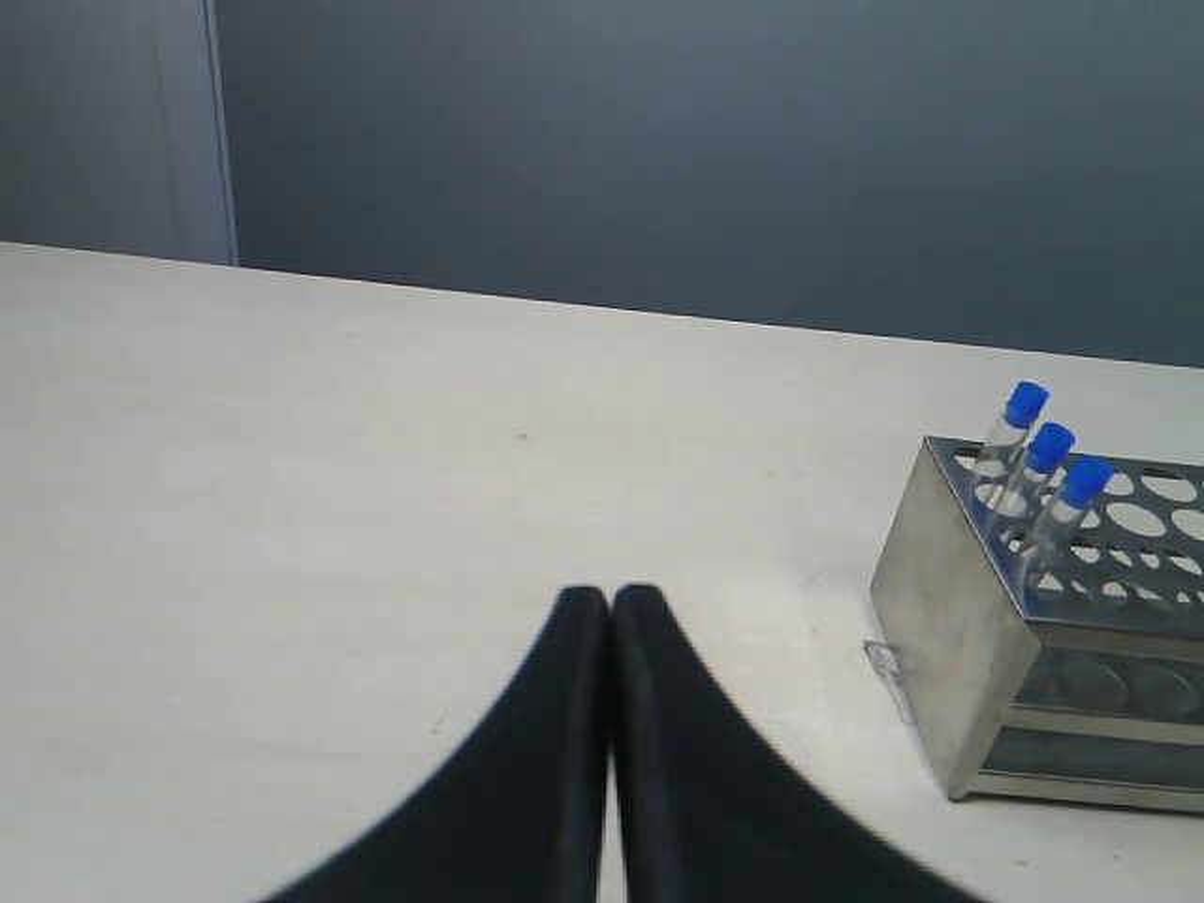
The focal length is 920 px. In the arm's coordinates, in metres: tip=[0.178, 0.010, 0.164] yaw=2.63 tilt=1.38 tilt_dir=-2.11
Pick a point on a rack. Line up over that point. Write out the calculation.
Rack: at (979, 631)
Going straight down, the gripper lands: below the picture
Error right in the picture: about 0.157 m
Error up in the picture: about 0.162 m
Picture right, in the arm's axes = (cos(yaw), sin(yaw)) = (cos(2.63), sin(2.63)) = (-0.872, 0.490)
Picture up, in the arm's axes = (-sin(yaw), cos(yaw)) = (-0.490, -0.872)
Move = error right * picture right + error up * picture up = 0.157 * (-0.872, 0.490) + 0.162 * (-0.490, -0.872) = (-0.216, -0.064) m
New position = tip + move = (0.178, 0.010) + (-0.216, -0.064) = (-0.038, -0.054) m
Distance to move = sqrt((-0.216)^2 + (-0.064)^2) = 0.225 m
Lined up to begin with (within 0.02 m)? 0.225 >= 0.02, so no
